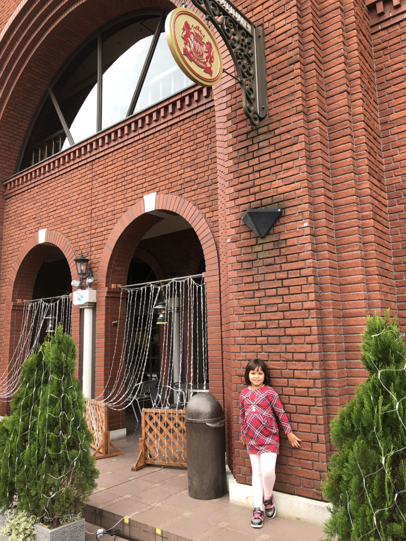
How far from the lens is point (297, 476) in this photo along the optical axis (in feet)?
12.3

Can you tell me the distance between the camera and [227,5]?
13.4ft

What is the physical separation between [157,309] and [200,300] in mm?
1738

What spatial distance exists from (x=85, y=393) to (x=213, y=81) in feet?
17.9

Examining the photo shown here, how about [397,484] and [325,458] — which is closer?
[397,484]

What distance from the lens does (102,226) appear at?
7.45 meters

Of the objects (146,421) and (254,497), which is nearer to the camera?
(254,497)

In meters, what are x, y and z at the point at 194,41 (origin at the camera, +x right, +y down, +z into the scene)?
(-0.08, -2.14, 3.82)

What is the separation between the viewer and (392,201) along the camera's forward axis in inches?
172

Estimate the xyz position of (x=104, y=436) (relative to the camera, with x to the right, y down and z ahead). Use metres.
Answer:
(-1.45, 2.46, 6.05)

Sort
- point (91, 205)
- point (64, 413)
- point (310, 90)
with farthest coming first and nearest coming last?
point (91, 205), point (310, 90), point (64, 413)

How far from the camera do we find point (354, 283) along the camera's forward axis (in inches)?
153

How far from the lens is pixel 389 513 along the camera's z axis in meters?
2.06

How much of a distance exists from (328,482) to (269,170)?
298 cm

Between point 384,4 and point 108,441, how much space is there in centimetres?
669

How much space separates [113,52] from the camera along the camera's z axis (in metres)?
8.40

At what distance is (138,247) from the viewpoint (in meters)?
9.97

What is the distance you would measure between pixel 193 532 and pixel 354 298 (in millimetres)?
2532

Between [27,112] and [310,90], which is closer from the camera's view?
[310,90]

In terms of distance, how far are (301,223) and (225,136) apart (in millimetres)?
1578

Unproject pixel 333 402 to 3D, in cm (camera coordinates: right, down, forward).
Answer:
(119, 120, 373)

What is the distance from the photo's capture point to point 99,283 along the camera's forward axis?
23.9 feet

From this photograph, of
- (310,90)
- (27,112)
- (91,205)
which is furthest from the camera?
(27,112)
